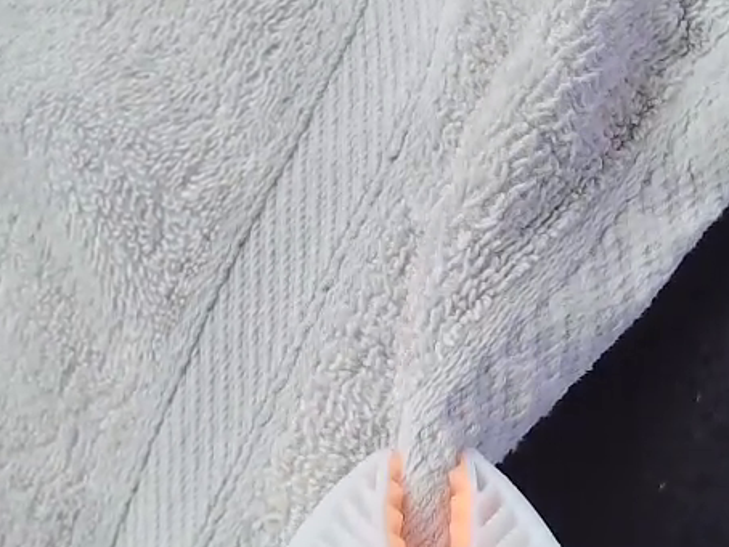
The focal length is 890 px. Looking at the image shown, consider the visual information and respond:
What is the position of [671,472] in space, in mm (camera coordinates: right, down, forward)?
(45, 29, 122)

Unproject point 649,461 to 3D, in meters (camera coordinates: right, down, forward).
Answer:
(0.042, 0.028, 0.124)

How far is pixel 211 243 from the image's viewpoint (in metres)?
0.154

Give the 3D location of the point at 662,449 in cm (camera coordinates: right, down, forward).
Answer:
(4.4, 2.6, 12.4)

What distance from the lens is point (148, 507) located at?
149 mm

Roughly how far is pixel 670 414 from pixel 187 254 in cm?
8.6

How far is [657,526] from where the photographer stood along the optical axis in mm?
121

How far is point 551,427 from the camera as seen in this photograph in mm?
130

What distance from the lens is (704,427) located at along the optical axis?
12.2 cm

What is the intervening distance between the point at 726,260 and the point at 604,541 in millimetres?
47

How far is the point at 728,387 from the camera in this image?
122mm

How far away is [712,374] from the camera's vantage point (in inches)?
4.86

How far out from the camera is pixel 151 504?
14.9cm

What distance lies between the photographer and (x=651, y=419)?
0.125m
